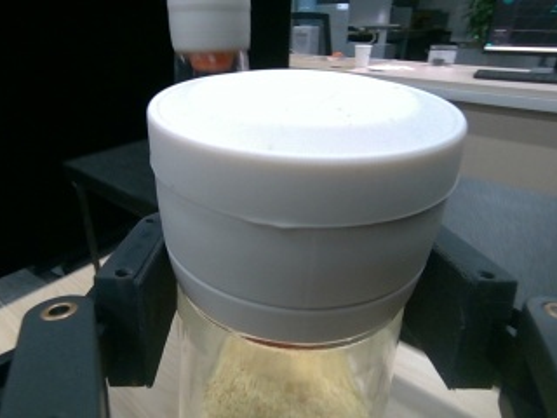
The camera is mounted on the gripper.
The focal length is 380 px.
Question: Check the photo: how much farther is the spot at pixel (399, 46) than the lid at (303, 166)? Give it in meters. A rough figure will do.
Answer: Approx. 4.83 m

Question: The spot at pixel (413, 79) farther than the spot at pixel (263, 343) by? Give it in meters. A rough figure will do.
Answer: Approx. 1.43 m

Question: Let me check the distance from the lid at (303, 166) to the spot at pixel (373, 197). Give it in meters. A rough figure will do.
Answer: Approx. 0.01 m

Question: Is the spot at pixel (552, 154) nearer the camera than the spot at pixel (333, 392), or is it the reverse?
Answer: The spot at pixel (333, 392)

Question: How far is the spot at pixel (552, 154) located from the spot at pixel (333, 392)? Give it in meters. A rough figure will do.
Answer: Approx. 1.53 m

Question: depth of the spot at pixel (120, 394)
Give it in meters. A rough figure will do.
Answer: Approx. 0.37 m

